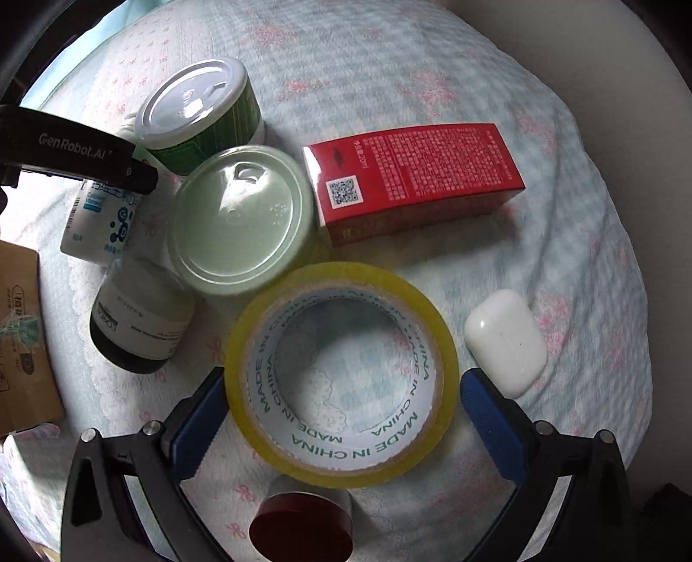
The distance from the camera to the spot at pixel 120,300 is 8.3 cm.
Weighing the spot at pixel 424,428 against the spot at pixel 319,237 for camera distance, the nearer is the spot at pixel 424,428.
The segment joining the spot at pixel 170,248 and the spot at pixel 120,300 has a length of 3.3 cm.
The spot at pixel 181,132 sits 8.7 cm from the camera.
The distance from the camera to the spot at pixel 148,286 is 9.2 cm.
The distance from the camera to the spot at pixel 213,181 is 10.0 cm.
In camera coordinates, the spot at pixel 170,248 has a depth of 9.7 cm.
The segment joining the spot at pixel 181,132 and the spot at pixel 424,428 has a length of 16.8 cm.
